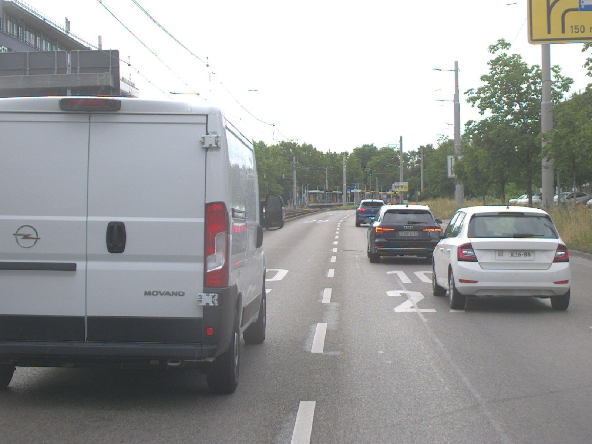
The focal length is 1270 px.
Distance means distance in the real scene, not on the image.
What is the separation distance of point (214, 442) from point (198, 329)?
0.74 meters

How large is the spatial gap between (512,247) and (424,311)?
1.48 meters

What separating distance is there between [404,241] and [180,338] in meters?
21.4

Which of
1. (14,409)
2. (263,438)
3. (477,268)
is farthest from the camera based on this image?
(477,268)

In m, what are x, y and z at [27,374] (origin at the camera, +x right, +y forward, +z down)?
(-1.90, 9.00, 1.07)

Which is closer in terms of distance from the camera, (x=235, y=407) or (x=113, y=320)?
(x=113, y=320)

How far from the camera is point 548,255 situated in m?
16.5

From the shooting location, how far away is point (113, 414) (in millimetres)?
8710

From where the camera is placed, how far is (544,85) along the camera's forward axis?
179 ft

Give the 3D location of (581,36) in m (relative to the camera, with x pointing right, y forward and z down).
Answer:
(6.60, 29.18, -4.24)

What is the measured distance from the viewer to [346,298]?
61.9 ft

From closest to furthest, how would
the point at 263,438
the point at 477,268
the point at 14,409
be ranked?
the point at 263,438
the point at 14,409
the point at 477,268

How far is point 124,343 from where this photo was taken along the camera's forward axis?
8.25 metres

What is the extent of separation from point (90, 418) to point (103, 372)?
0.49 meters

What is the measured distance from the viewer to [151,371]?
8287 mm

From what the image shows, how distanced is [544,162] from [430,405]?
150 ft

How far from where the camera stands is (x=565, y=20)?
29.3m

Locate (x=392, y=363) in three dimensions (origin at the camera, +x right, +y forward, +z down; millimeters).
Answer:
(896, 11770, 1303)

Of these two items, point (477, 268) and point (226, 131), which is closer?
point (226, 131)

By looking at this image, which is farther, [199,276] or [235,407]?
[235,407]

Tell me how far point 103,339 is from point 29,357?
1.68ft

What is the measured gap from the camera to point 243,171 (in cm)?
974

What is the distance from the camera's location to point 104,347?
833cm
